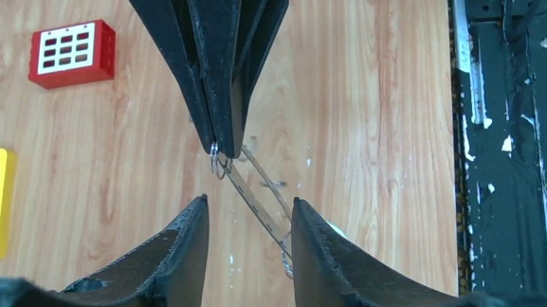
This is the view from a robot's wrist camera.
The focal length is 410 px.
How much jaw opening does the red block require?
6.8 cm
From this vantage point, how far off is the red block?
47.4 cm
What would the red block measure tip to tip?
10.1 cm
